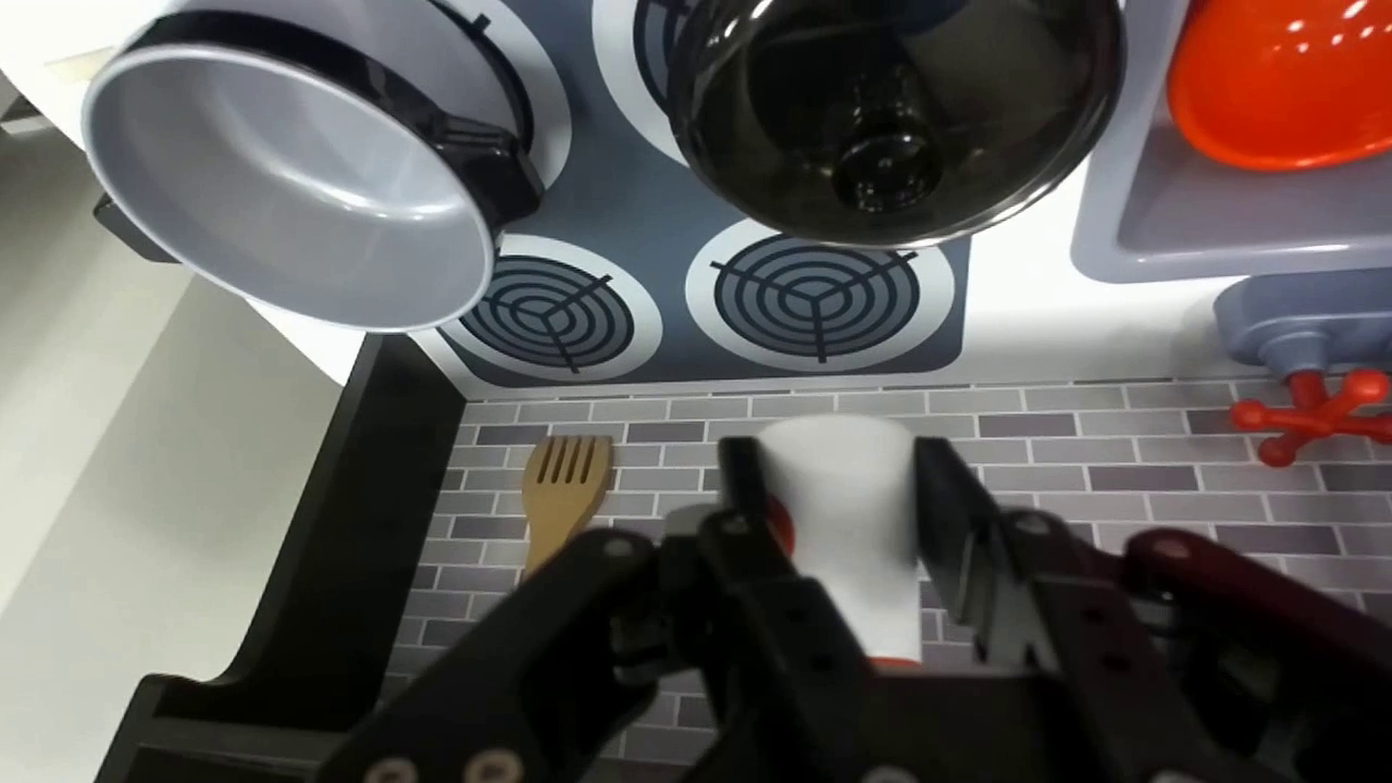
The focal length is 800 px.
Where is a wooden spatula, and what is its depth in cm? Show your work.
Location: (568, 465)
Endpoints: (523, 505), (598, 505)
Size in the image = 598 - 523 = 75 px
Actual size: about 4.1 cm
Distance = focal length * actual size / size in the image = 800 * 4.1 / 75 = 43.7 cm
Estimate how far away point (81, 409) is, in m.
0.547
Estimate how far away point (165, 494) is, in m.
0.566
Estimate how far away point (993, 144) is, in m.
0.240
